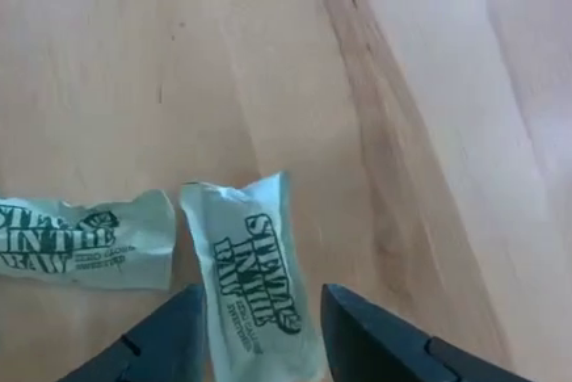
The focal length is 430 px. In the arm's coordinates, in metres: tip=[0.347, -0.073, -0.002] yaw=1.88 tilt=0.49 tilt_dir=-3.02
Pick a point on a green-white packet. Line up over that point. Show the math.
Green-white packet: pixel (265, 343)
Spot straight below the gripper: (272, 307)
Offset right in the image ≈ -0.001 m
Offset up in the image ≈ -0.009 m
Image right, in the arm's axes = (cos(yaw), sin(yaw)) = (cos(1.88), sin(1.88)) = (-0.304, 0.953)
Image up, in the arm's axes = (-sin(yaw), cos(yaw)) = (-0.953, -0.304)
Move = offset right × image right + offset up × image up = -0.001 × (-0.304, 0.953) + (-0.009) × (-0.953, -0.304) = (0.009, 0.002) m
Target = tip + move = (0.347, -0.073) + (0.009, 0.002) = (0.356, -0.071) m
Length of the move = √(0.009² + 0.002²) = 0.009 m
Lined up to begin with (within 0.02 m)? 0.009 < 0.02, so yes
